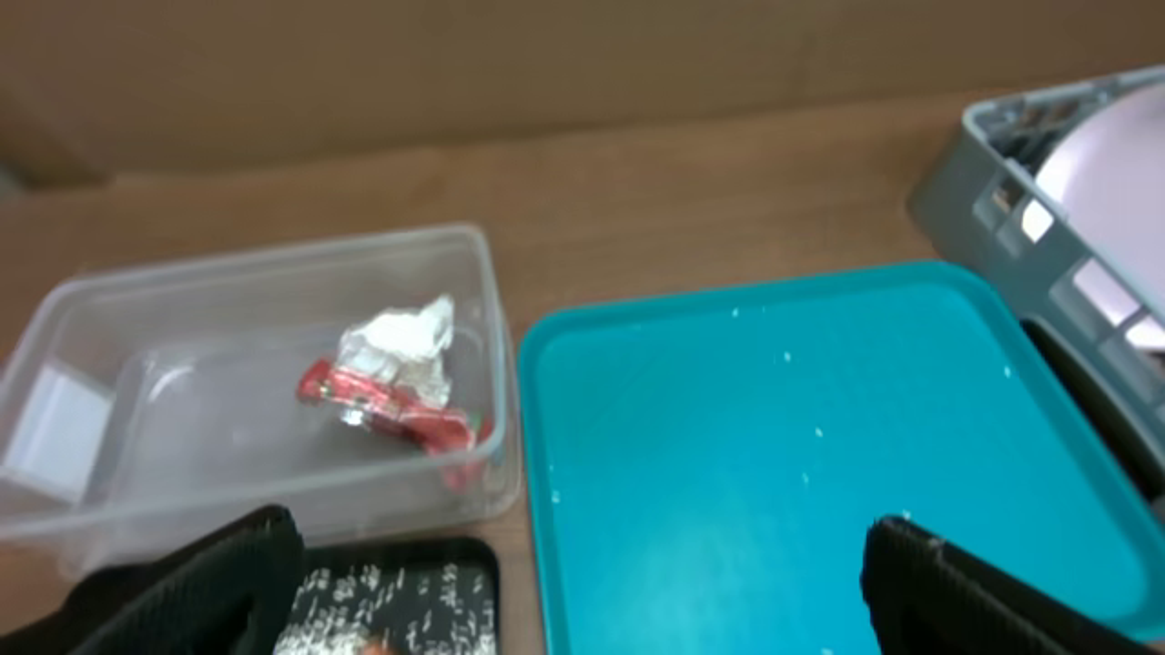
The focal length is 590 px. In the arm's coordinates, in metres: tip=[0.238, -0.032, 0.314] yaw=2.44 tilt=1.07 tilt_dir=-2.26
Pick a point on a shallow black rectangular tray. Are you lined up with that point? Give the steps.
Shallow black rectangular tray: pixel (477, 557)
Where the gripper would land if it went straight down: below the image
Offset right in the image ≈ -0.075 m
Offset up in the image ≈ 0.074 m
Image right, in the arm's axes = (cos(yaw), sin(yaw)) = (cos(2.44), sin(2.44)) = (-0.764, 0.645)
Image up, in the arm's axes = (-sin(yaw), cos(yaw)) = (-0.645, -0.764)
Move = offset right × image right + offset up × image up = -0.075 × (-0.764, 0.645) + 0.074 × (-0.645, -0.764) = (0.010, -0.105) m
New position = tip + move = (0.238, -0.032) + (0.010, -0.105) = (0.248, -0.137) m
Distance to move = √(0.010² + (-0.105)²) = 0.105 m
Lined up (within 0.02 m)? 0.105 ≥ 0.02, so no
